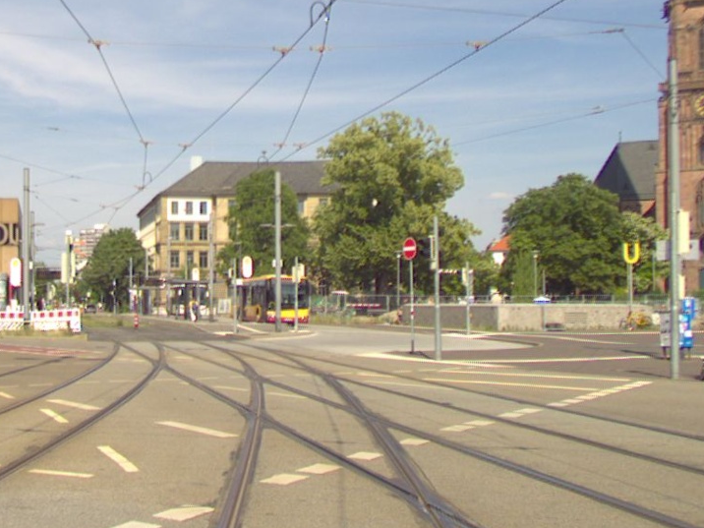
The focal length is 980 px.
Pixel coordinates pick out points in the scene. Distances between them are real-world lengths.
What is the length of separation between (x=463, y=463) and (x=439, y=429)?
9.53ft

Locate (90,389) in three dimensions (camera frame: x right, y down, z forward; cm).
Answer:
(-506, 241, 1863)

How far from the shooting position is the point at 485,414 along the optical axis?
15.4 metres

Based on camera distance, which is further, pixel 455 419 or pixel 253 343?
pixel 253 343

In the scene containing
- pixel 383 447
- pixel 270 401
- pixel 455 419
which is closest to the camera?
pixel 383 447

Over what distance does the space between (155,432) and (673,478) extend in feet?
18.9

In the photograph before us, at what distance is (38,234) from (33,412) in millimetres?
28441

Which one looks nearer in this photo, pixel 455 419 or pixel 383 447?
pixel 383 447

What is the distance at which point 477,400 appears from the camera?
1803cm

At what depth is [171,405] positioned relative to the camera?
15891mm

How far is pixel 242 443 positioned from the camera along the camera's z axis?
37.7 feet

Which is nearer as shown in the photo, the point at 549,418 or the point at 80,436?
the point at 80,436

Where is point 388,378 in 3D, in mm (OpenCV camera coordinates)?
(756, 2540, 23262)

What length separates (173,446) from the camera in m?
10.8

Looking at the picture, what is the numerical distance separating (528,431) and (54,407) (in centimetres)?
709

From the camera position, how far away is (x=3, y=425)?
12.8 m

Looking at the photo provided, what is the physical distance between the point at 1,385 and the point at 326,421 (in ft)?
29.9

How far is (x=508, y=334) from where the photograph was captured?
53396mm

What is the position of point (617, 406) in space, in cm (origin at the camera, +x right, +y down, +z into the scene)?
(408, 222, 1709)

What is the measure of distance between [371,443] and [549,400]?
702cm

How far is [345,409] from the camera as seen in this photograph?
16.1m

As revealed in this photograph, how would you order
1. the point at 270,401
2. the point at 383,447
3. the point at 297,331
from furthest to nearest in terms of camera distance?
1. the point at 297,331
2. the point at 270,401
3. the point at 383,447

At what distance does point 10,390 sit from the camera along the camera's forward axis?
18619 millimetres
